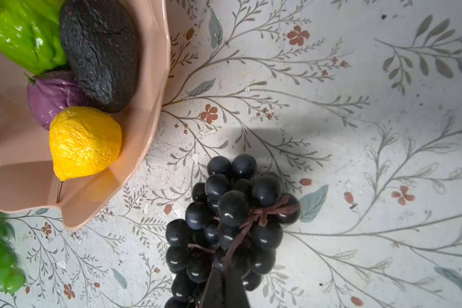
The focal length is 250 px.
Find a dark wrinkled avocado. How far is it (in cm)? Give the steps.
Pixel: (98, 30)
Edges: (69, 61), (137, 33)
Apparent span = sqrt((137 - 69)**2 + (61 - 33)**2) = 74 px
True span ~ 5.6 cm
Depth = focal length * true span / apparent span = 250 * 5.6 / 74 = 18.9 cm
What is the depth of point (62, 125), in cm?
18.0
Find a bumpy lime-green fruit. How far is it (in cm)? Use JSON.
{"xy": [18, 14], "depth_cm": 18.7}
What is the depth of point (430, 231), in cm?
16.1
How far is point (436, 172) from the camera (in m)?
0.16
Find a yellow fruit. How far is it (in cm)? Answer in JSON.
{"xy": [84, 133], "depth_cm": 18.1}
